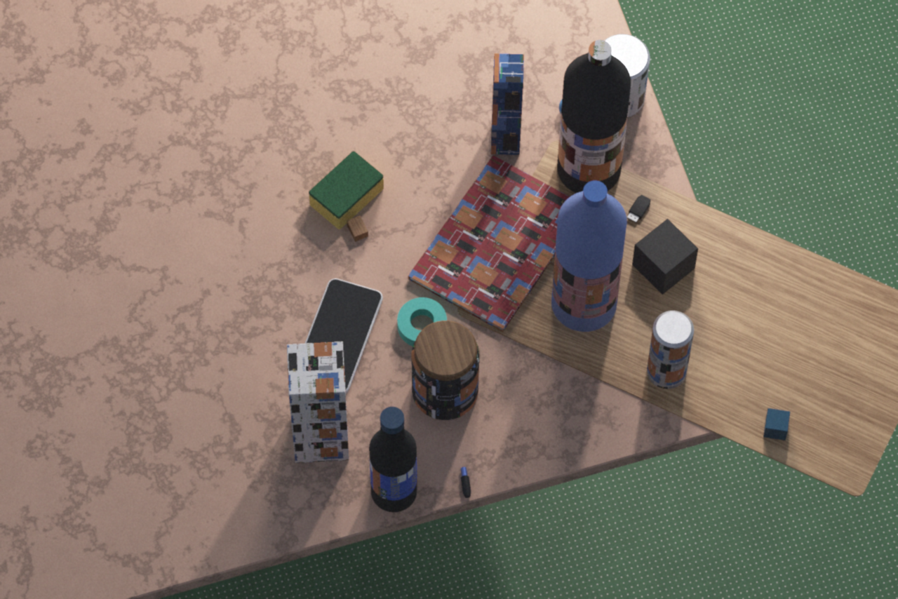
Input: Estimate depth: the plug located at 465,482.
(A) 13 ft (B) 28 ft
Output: A
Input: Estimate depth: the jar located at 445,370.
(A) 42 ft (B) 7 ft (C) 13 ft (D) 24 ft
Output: C
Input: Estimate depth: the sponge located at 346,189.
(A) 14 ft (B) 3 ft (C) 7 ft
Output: A
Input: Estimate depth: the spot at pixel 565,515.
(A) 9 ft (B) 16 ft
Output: B
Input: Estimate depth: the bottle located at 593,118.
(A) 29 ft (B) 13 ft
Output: B
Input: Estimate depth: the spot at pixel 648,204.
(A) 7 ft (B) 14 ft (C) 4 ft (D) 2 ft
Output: B
